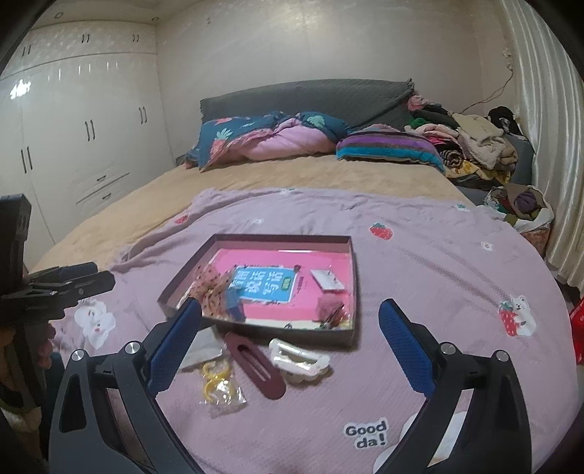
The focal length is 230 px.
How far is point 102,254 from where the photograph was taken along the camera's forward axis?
55.4 centimetres

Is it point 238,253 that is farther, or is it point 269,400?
point 238,253

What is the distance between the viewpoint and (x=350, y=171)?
0.97m

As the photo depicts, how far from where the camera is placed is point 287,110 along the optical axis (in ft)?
6.16

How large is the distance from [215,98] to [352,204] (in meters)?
2.23

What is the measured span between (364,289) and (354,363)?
138mm

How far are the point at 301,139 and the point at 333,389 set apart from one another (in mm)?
1330

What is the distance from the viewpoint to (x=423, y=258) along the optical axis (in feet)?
1.26

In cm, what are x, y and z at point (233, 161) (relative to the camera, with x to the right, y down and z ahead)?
(-37.7, -52.1, 140.5)

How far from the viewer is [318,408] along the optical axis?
0.20 m

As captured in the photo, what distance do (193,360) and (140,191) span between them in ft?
4.52

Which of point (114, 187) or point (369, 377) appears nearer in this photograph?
point (369, 377)

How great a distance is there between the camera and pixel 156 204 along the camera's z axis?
902 millimetres

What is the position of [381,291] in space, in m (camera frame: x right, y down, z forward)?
(0.149, 0.084, 0.339)

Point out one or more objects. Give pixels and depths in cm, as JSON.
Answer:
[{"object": "white clip", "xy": [298, 359], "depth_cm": 23.6}, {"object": "maroon hair clip", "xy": [256, 365], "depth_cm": 24.5}, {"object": "shallow cardboard tray", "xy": [352, 284], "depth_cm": 33.0}]

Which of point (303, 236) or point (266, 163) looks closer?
point (303, 236)

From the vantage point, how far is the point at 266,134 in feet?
4.22

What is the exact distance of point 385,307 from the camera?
4.22 inches
